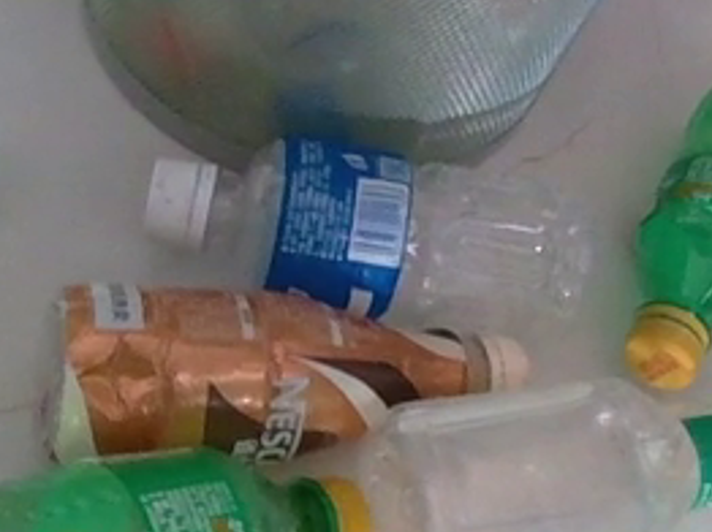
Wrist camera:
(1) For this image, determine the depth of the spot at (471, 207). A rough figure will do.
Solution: 39 cm.
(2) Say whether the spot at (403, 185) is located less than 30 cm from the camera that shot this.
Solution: No.
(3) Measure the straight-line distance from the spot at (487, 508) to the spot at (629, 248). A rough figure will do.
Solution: 18 cm.
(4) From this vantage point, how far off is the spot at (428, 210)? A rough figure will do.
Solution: 38 cm.
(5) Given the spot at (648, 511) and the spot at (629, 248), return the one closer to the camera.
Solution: The spot at (648, 511).
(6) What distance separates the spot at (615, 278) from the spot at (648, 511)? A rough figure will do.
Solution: 13 cm.
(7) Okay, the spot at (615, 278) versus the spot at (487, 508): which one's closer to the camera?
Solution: The spot at (487, 508).
